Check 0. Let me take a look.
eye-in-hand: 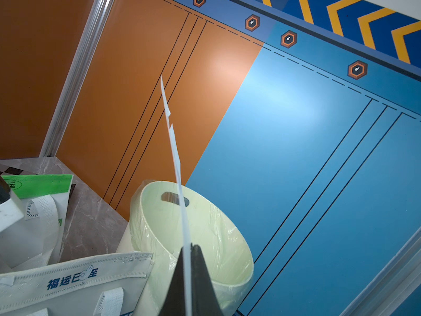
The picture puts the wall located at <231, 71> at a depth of 23.0 inches.
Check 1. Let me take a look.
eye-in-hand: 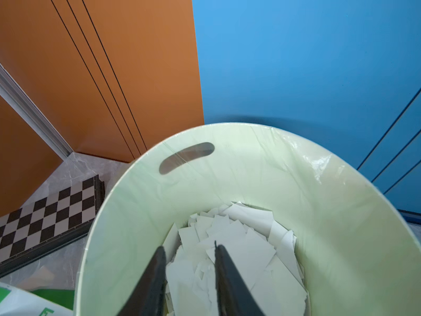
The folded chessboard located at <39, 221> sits 17.4 inches from the camera.
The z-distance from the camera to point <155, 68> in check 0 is 24.9 inches.
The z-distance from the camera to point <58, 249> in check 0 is 12.1 inches.
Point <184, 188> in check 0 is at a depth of 19.3 inches.
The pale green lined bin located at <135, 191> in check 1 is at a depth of 8.5 inches.
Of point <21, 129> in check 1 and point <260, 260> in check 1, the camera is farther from point <21, 129> in check 1.
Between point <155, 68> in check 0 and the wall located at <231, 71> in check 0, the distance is 10.9 inches.
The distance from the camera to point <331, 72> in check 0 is 21.3 inches.
